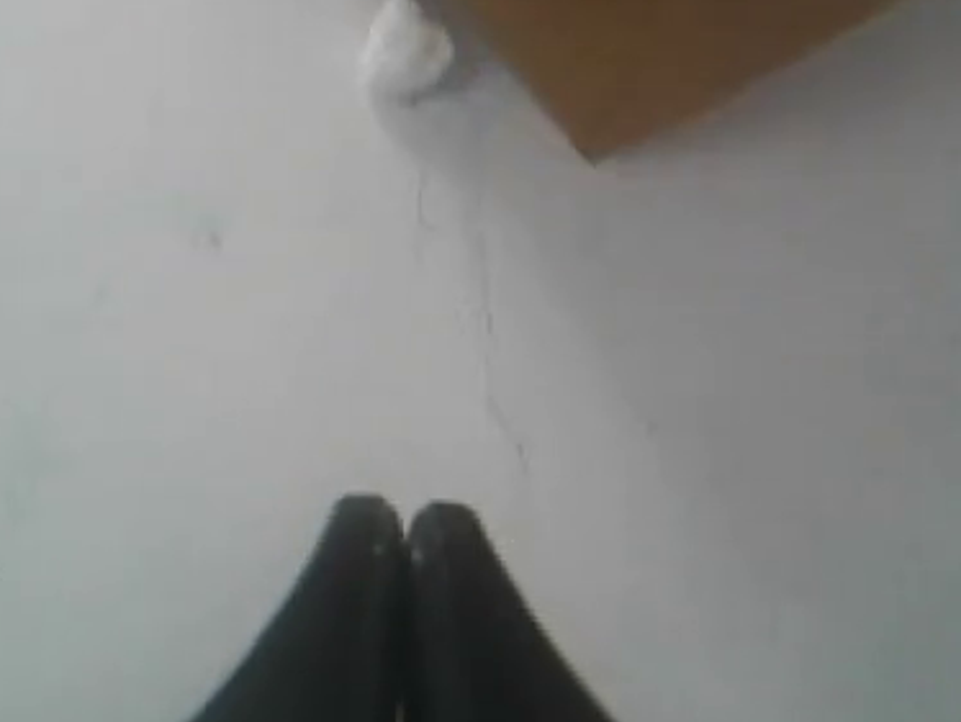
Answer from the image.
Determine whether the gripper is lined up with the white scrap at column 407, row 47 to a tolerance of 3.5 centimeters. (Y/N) Y
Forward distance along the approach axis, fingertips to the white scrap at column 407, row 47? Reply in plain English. The approach depth from the fingertips to the white scrap at column 407, row 47 is about 0.189 meters.
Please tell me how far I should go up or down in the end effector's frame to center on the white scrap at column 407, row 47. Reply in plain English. The up/down move of the end effector in its own frame that lines it up with the white scrap at column 407, row 47 is 0.021 meters up.
